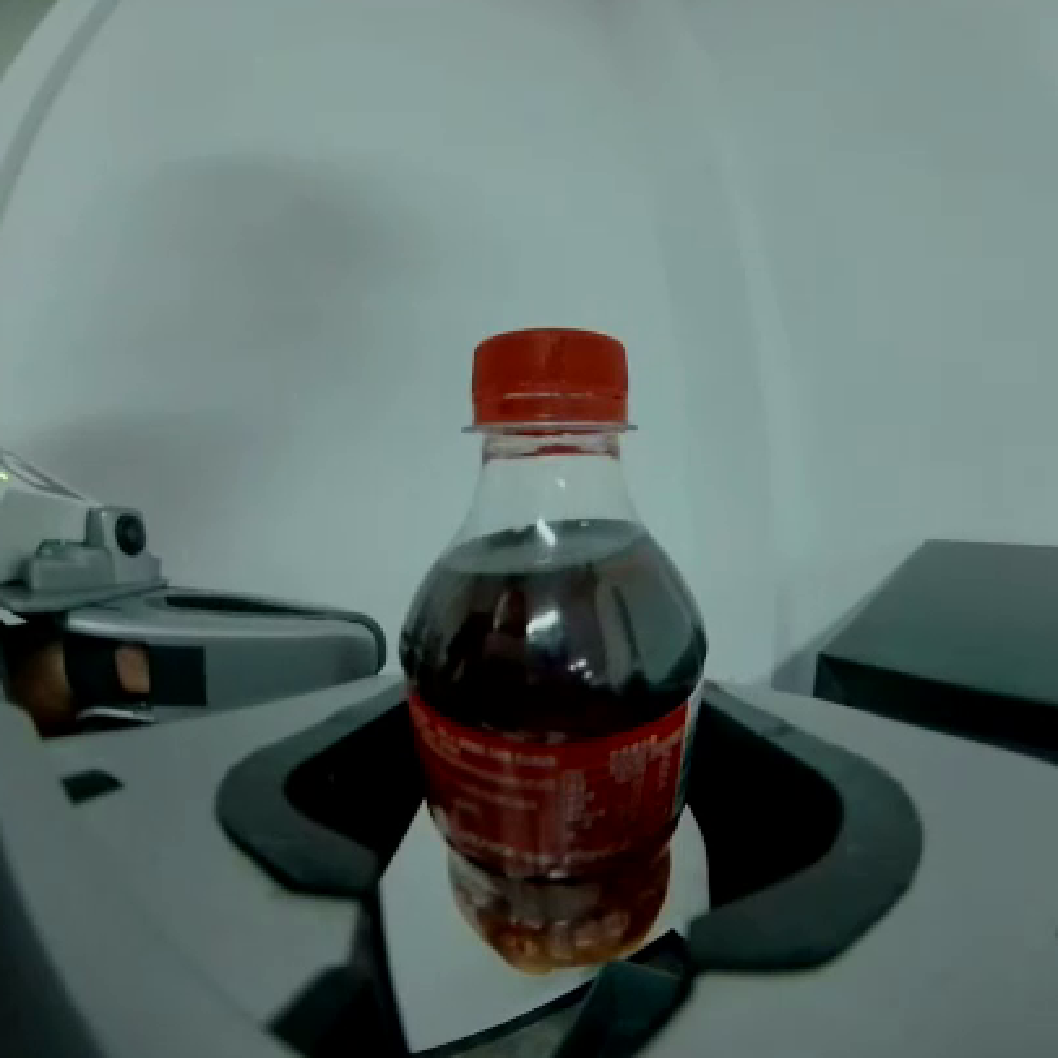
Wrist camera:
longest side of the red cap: 27 millimetres
